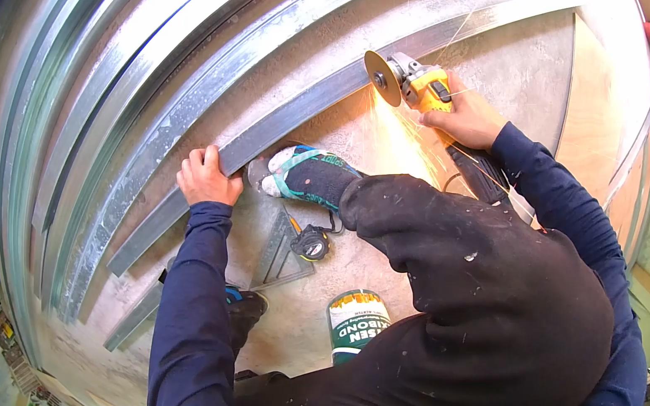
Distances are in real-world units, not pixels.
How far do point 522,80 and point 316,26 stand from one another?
20.13 inches

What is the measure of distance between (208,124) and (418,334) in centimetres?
47.6

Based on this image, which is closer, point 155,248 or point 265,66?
point 265,66

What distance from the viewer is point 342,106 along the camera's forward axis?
1.517 feet

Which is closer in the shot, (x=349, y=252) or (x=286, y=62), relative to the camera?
(x=286, y=62)

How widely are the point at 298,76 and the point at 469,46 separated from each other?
0.372m

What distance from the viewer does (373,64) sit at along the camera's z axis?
1.134ft

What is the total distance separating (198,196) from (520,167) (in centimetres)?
48.5

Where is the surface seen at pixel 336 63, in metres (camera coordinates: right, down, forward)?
(0.018, -0.253, 0.421)

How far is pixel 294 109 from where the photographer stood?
0.404 metres

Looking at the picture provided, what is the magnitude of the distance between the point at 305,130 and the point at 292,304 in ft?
1.468

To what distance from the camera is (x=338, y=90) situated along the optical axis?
0.400 meters

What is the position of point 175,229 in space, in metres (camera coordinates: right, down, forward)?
(-0.344, 0.057, 0.519)

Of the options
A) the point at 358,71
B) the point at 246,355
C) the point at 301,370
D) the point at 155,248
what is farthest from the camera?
the point at 301,370

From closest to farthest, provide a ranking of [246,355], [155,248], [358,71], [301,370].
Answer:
[358,71], [155,248], [246,355], [301,370]

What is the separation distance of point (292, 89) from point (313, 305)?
0.537 meters

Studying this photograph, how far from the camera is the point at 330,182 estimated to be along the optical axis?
0.438m

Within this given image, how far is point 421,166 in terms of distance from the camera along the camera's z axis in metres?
0.487

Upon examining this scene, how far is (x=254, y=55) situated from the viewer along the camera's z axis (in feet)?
1.167

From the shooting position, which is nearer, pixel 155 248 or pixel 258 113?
pixel 258 113

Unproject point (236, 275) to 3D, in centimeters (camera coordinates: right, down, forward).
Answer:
(-21.9, 17.6, 59.3)

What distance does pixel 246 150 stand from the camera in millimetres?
425

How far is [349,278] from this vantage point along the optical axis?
0.636 metres
